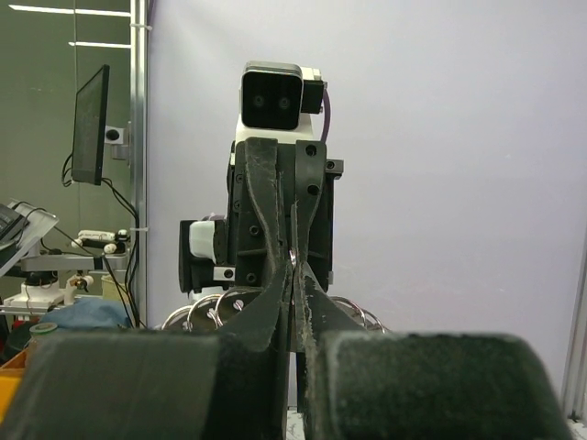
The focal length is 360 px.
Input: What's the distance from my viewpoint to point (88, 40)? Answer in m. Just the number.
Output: 2.902
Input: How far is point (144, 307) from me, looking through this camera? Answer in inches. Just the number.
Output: 31.7
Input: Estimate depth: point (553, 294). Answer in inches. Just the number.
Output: 32.5
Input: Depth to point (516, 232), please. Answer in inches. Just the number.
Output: 31.7
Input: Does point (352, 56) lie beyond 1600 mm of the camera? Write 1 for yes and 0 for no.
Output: 0
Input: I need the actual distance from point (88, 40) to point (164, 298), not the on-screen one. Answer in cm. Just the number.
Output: 301.4
